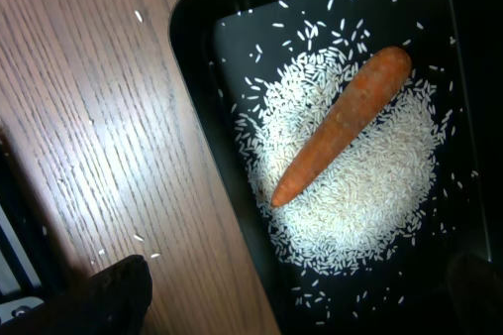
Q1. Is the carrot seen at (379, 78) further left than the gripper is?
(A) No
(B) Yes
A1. A

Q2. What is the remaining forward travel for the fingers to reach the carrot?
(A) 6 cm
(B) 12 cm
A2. B

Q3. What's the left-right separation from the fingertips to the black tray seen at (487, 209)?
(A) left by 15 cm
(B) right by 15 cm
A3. B

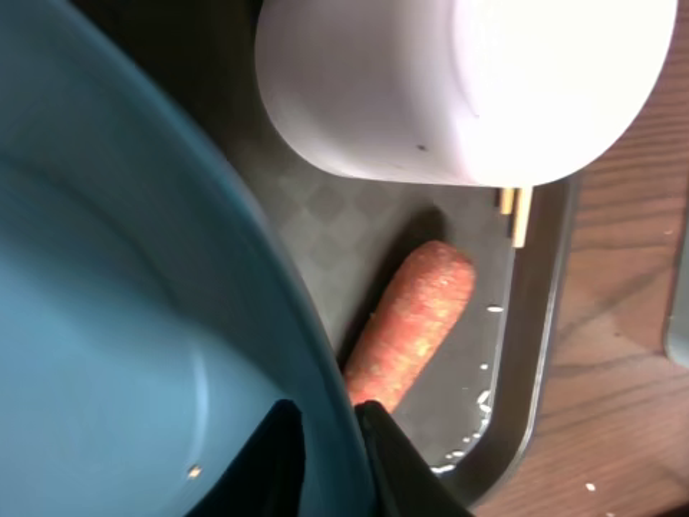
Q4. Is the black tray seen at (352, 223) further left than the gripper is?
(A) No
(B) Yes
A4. A

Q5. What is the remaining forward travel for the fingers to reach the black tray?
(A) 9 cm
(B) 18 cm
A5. A

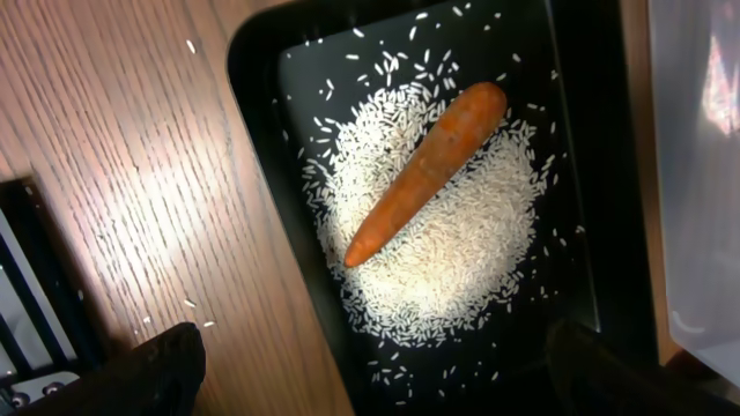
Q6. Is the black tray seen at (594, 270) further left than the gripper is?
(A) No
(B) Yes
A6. A

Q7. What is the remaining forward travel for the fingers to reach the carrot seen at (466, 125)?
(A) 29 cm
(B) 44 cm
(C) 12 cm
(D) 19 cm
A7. C

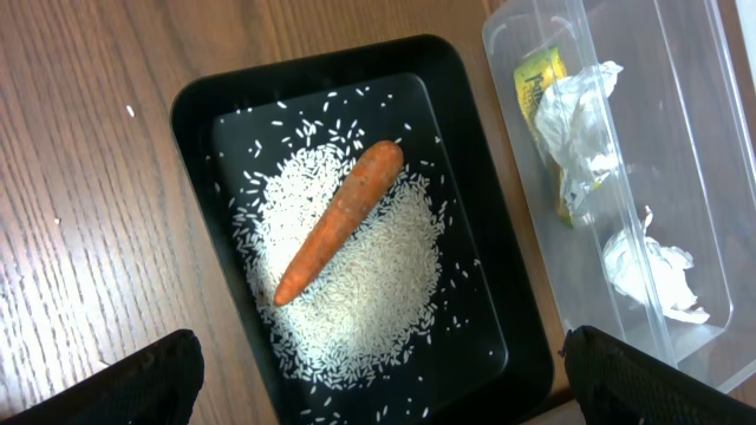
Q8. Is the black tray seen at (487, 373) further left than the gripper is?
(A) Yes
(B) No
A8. B

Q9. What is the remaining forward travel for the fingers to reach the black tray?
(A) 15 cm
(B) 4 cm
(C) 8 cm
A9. A

